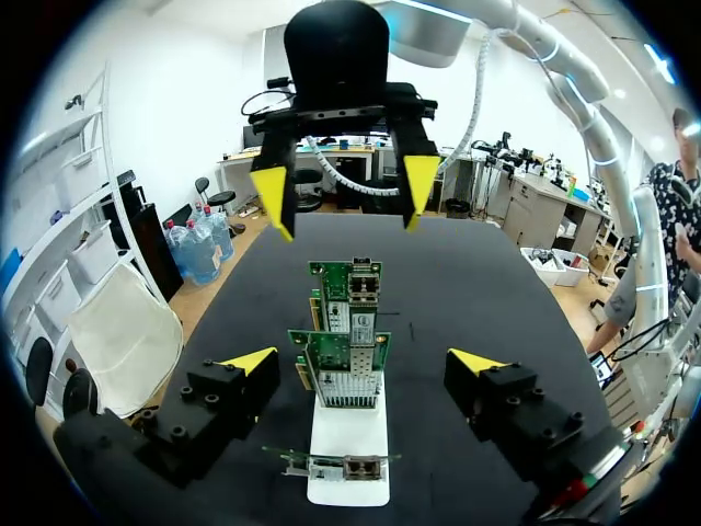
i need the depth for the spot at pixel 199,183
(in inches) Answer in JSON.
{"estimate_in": 69.2}

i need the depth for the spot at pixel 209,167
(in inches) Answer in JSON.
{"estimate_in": 80.5}

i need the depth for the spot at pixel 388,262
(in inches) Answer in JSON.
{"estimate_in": 18.1}

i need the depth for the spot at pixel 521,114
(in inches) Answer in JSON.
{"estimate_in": 74.6}

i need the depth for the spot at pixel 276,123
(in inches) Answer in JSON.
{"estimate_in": 5.4}

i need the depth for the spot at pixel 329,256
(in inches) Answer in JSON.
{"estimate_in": 18.7}

